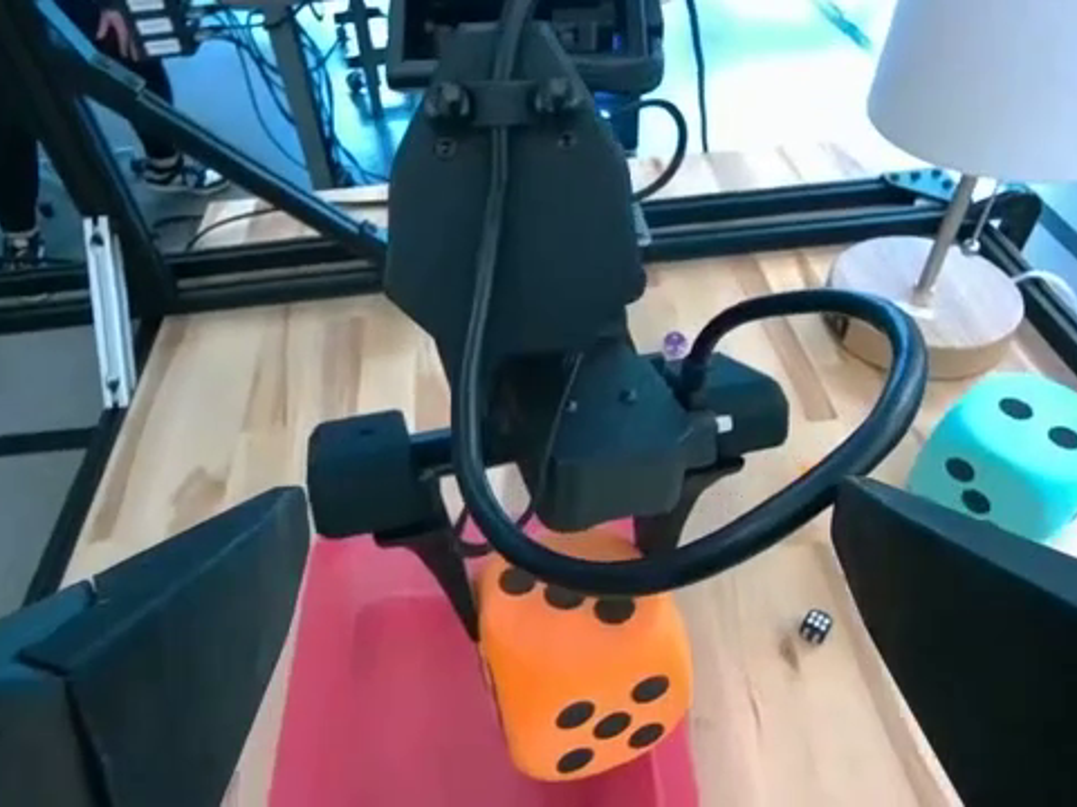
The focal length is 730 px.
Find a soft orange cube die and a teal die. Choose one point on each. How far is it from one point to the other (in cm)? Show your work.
Soft orange cube die: at (584, 653), depth: about 23.4 cm
Teal die: at (1024, 456), depth: about 39.5 cm
Difference across the image: about 26.0 cm
Depth difference = 39.5 - 23.4 = 16.1 cm
Distance = sqrt(difference across the image^2 + depth difference^2) = sqrt(26.0^2 + 16.1^2) = 30.6 cm
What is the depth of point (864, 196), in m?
0.687
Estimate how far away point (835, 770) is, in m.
0.367
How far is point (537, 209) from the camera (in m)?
0.171
